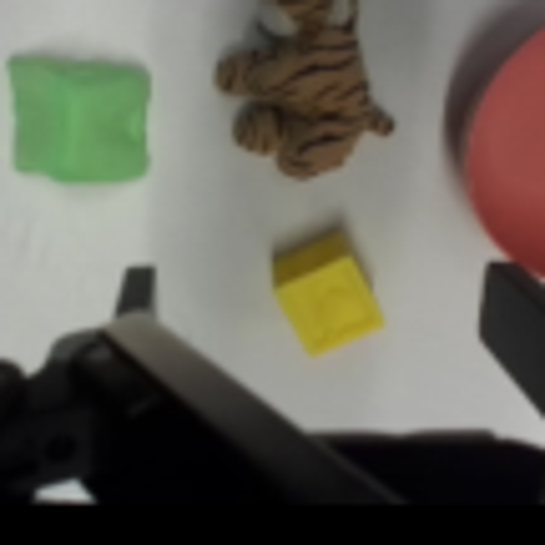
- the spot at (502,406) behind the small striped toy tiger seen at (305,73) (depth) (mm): 158
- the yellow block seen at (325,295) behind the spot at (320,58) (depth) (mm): 64
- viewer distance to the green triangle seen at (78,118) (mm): 363
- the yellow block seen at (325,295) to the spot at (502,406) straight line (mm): 187
